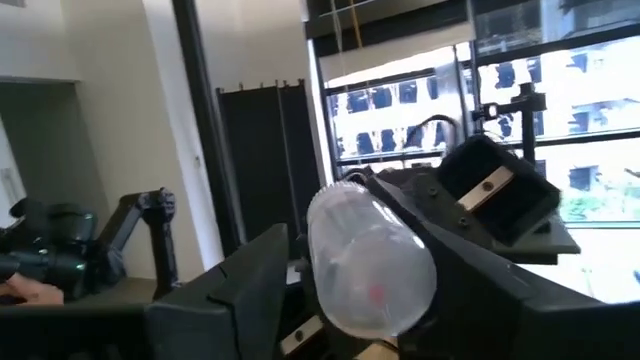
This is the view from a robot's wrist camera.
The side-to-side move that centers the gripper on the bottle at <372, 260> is 2 mm to the right.
